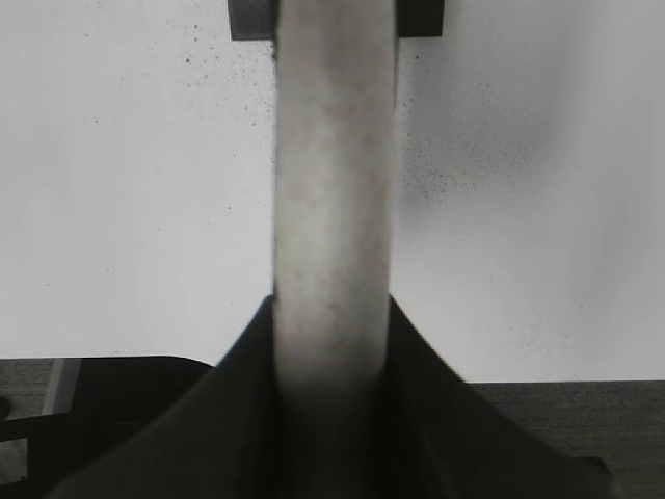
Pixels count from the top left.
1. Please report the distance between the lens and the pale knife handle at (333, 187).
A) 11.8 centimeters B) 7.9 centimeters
B
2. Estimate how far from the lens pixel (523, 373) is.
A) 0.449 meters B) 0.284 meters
B
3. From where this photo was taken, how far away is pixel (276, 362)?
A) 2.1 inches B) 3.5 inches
B
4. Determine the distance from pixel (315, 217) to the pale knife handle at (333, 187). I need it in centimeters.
0.6 centimeters
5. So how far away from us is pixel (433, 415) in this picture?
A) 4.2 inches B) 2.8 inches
B
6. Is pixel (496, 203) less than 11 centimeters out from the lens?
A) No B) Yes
A
